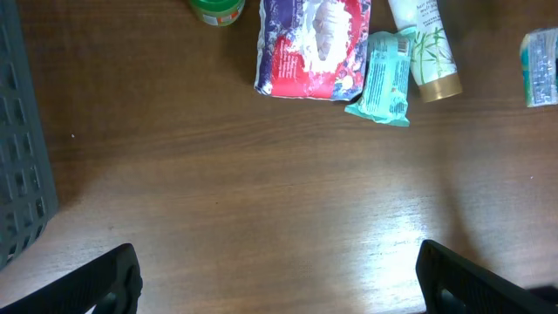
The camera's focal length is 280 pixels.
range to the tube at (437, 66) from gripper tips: 35.7 cm
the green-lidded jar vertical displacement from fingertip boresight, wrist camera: up: 7.9 cm
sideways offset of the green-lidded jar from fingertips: left: 6.5 cm
